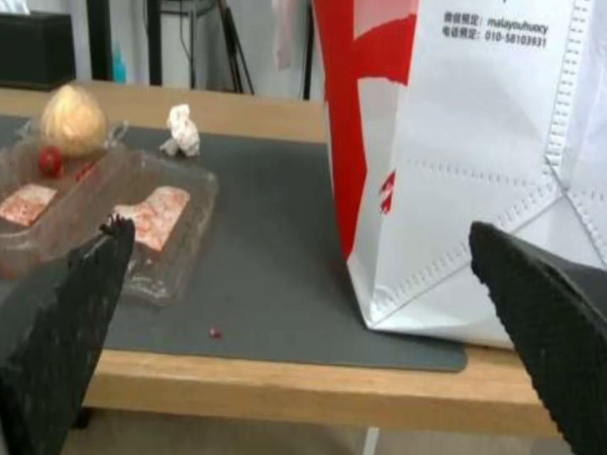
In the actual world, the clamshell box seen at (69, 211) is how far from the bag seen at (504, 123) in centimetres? 33.6 cm
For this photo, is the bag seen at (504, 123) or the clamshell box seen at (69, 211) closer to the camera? the bag
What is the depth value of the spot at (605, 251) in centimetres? 27.4 cm
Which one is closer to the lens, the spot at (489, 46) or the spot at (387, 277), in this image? the spot at (489, 46)
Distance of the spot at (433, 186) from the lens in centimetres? 27.6 cm
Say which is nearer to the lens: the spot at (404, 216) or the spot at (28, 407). the spot at (28, 407)
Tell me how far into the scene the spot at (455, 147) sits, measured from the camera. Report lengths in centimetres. 26.9 cm
